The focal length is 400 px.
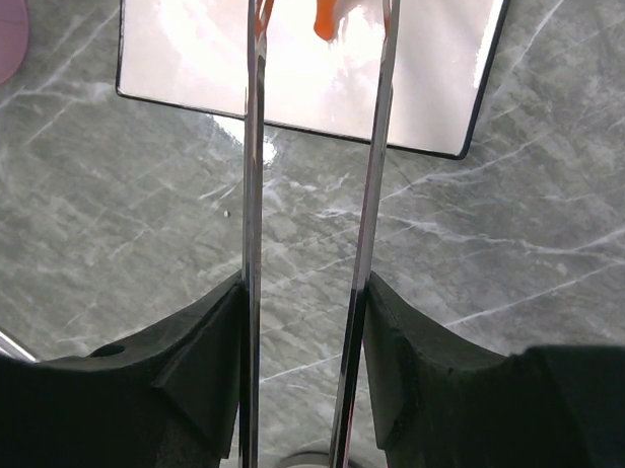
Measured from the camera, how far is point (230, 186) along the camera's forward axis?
0.930 ft

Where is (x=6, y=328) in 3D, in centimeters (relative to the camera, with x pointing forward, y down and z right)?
(38.4, 9.1, -29.2)

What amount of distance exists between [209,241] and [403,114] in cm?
16.8

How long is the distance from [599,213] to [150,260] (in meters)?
0.32

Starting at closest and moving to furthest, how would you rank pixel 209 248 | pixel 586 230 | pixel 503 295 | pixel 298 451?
pixel 586 230, pixel 503 295, pixel 209 248, pixel 298 451

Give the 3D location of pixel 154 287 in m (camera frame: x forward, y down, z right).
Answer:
(0.329, 0.044, -0.129)

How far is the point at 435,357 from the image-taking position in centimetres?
6.9

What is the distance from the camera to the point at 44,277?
0.35m

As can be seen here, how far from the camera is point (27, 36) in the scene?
0.27 meters

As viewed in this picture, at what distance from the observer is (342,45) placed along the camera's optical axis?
0.22m

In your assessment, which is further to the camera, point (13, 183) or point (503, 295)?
point (13, 183)

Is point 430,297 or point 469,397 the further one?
point 430,297

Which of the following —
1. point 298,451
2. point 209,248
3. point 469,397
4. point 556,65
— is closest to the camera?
point 469,397

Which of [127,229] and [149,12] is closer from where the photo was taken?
[149,12]

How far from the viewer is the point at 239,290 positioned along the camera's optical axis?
0.12 metres

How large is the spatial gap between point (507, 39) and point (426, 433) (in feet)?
0.75

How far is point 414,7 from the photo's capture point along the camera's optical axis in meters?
0.21

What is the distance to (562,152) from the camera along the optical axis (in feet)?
0.76

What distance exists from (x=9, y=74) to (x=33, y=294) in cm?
18.8

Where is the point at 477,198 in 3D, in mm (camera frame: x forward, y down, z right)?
(252, -23, 105)

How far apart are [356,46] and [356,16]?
0.049 feet

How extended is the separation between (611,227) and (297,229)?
0.20 metres

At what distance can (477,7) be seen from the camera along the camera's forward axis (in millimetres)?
201
